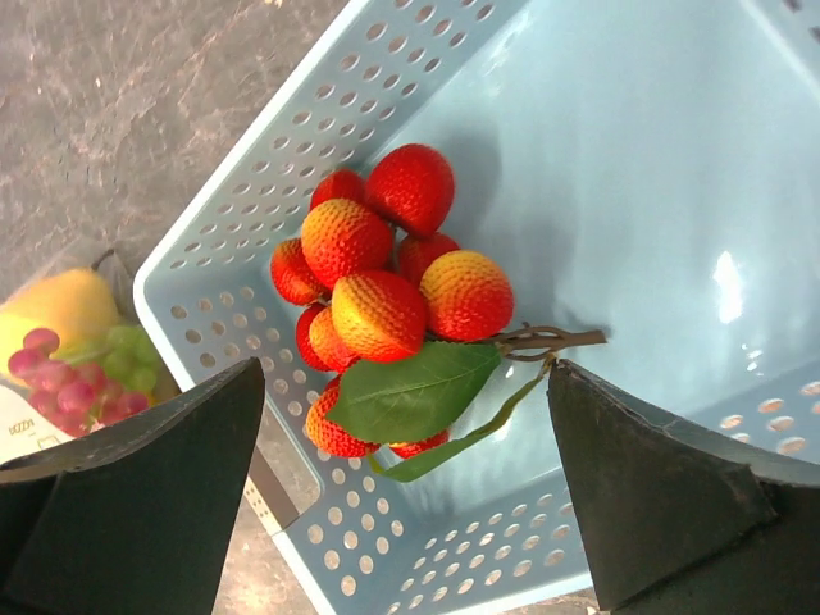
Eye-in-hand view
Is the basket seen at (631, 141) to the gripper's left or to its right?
right
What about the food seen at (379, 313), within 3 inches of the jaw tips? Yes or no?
yes
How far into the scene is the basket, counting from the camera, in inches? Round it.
about 8 inches
